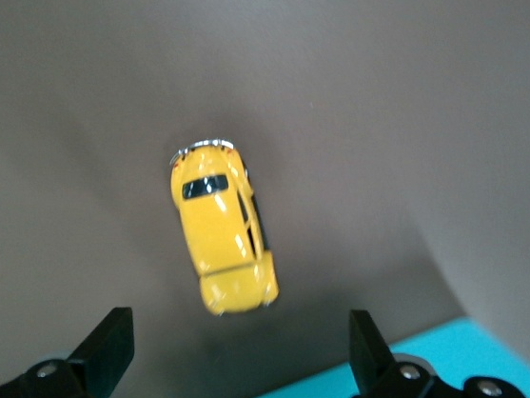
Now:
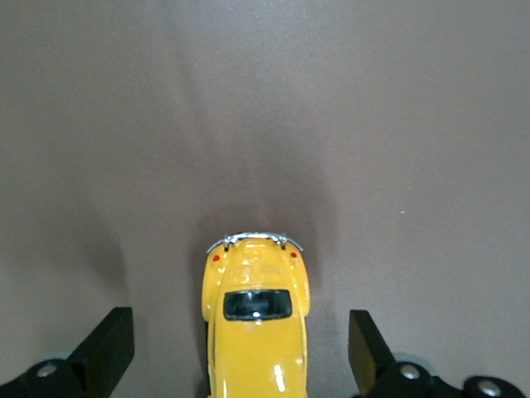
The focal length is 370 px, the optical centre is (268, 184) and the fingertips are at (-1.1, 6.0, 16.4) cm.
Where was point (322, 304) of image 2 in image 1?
[263, 189]
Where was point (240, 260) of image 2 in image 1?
[192, 162]
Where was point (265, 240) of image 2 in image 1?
[209, 146]
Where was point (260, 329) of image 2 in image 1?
[204, 202]
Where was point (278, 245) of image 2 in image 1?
[218, 147]
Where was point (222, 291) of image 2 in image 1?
[181, 184]
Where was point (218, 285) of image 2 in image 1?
[179, 182]
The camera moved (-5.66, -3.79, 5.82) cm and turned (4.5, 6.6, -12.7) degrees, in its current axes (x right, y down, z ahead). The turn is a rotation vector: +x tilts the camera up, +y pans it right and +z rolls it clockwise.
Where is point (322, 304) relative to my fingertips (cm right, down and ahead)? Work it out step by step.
Same point in image 1: (263, 189)
Lens distortion: small
Corrected for the turn = (263, 189) rotated by (-4.5, -6.6, 12.7) degrees = (216, 212)
Shift in x = 216 − 322 = -106 px
Pixels from centre = 216 − 268 = -52 px
Depth = (focal length × move right − pixels from centre × move ahead) ÷ shift = (370 × (-5.66) − (-52) × 5.82) ÷ (-106) = (-2094.2 − (-302.64)) ÷ (-106) = -1791.56 ÷ (-106) = 16.9 cm
Right of the camera = (x − centre x) × depth ÷ focal length = (322 − 268) × 16.9 ÷ 370 = 2.5 cm
Down from the camera = (y − centre y) × depth ÷ focal length = (304 − 184) × 16.9 ÷ 370 = 5.5 cm
Offset = (right, down, depth) − fingertips = (2.5, 5.5, 16.9) − (-1.1, 6.0, 16.4) = (3.6, -0.5, 0.5) cm
Would the fingertips close on that exact spot? maybe
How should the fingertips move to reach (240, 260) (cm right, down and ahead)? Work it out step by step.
Same point in image 1: (192, 162)
Lens distortion: small
Corrected for the turn = (192, 162) rotated by (-4.5, -6.6, 12.7) degrees = (151, 169)
Shift in y = 169 − 260 = -91 px
Pixels from centre = 169 − 184 = -15 px
Depth = (focal length × move down − pixels from centre × move ahead) ÷ shift = (370 × (-3.79) − (-15) × 5.82) ÷ (-91) = (-1402.3 − (-87.3)) ÷ (-91) = -1315 ÷ (-91) = 14.5 cm
Right of the camera = (x − centre x) × depth ÷ focal length = (240 − 268) × 14.5 ÷ 370 = -1.1 cm
Down from the camera = (y − centre y) × depth ÷ focal length = (260 − 184) × 14.5 ÷ 370 = 3.0 cm
Offset = (right, down, depth) − fingertips = (-1.1, 3.0, 14.5) − (-1.1, 6.0, 16.4) = (0.0, -3.0, -1.9) cm
Would the fingertips close on that exact spot? no
